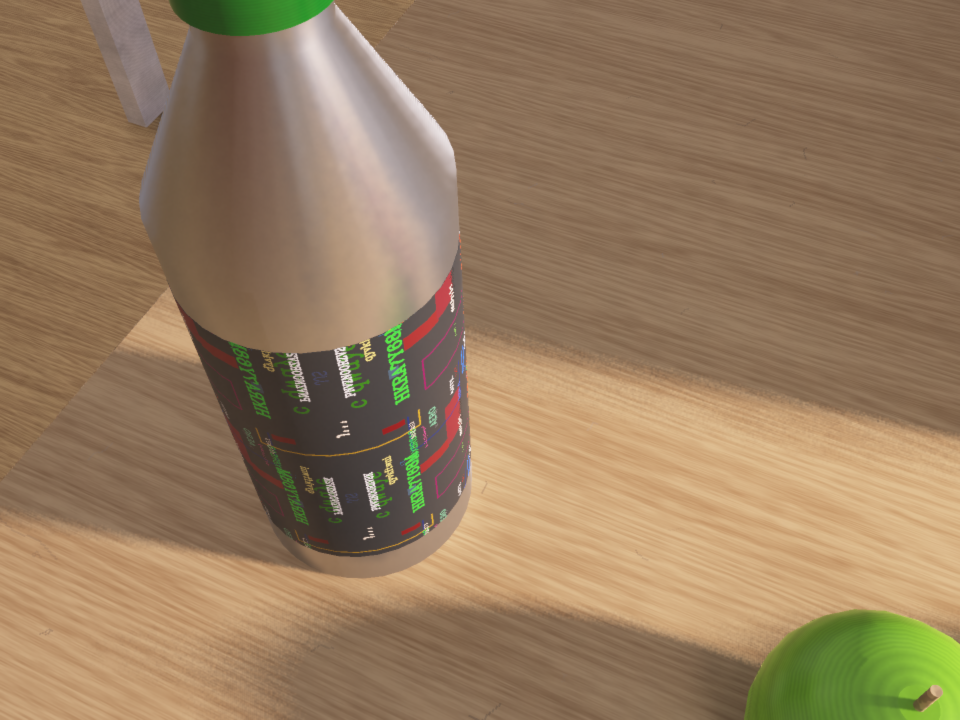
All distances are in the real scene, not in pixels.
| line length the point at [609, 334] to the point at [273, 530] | 134mm. |
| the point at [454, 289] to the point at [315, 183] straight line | 51mm. |
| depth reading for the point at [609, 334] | 337mm. |
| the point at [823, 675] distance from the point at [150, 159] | 183mm. |
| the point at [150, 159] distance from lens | 189mm. |
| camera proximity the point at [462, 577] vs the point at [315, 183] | The point at [315, 183]. |
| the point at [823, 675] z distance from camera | 212mm. |
